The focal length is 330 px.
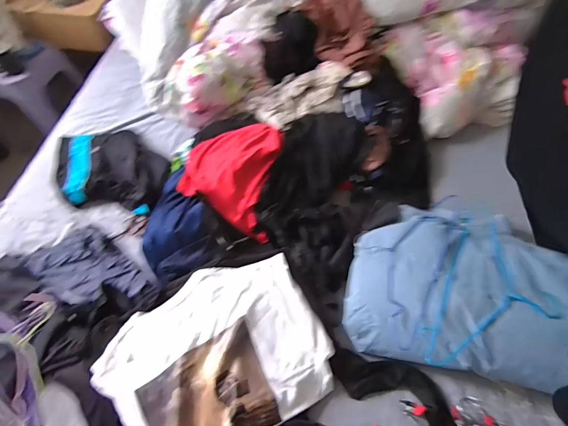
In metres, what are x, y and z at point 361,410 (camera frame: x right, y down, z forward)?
(0.171, 0.436, 0.737)

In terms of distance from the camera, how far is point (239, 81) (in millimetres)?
1068

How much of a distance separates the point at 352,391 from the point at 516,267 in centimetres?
46.6

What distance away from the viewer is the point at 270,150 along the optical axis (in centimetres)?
95.8

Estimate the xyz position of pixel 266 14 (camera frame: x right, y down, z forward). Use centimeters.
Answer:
(-6.3, -70.0, 117.0)

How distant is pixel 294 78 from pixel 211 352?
900 mm

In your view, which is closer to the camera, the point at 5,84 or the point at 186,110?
the point at 186,110

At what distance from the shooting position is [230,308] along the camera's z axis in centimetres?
78.8

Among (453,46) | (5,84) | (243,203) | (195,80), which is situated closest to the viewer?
(243,203)

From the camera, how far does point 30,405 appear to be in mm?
754

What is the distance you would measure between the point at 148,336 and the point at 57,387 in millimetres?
251

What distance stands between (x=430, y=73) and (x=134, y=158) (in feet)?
3.65

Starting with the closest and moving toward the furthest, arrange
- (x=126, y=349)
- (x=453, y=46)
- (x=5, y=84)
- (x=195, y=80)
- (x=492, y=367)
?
(x=492, y=367) → (x=126, y=349) → (x=195, y=80) → (x=453, y=46) → (x=5, y=84)

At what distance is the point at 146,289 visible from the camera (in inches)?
33.93

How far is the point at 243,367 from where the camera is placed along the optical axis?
2.368 feet

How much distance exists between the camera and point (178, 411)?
2.257ft

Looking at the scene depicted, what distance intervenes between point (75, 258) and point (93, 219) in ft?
0.44

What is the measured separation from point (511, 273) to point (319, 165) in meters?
0.55

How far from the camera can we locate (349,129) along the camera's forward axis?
1014 mm

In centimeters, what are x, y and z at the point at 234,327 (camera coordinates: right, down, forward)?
(-11.4, 26.4, 76.3)

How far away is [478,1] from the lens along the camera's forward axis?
1.13m

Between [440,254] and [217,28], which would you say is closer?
[440,254]

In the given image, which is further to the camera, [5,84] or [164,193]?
[5,84]
